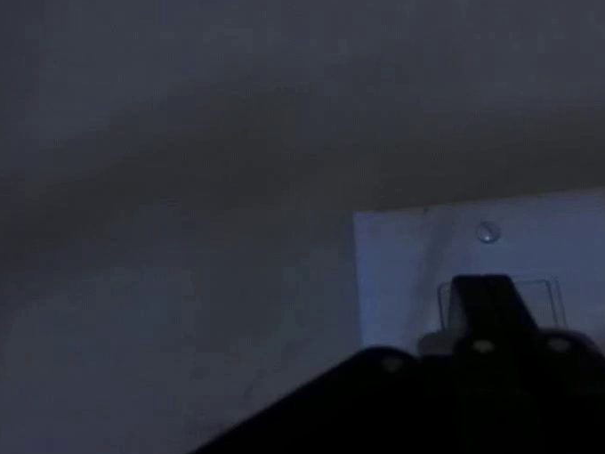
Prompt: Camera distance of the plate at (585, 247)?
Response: approx. 18.1 centimetres

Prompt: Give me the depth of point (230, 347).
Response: approx. 19.2 centimetres

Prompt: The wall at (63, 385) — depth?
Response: approx. 19.9 centimetres

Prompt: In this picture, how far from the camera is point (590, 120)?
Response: approx. 20.0 centimetres

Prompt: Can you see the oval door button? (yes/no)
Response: no

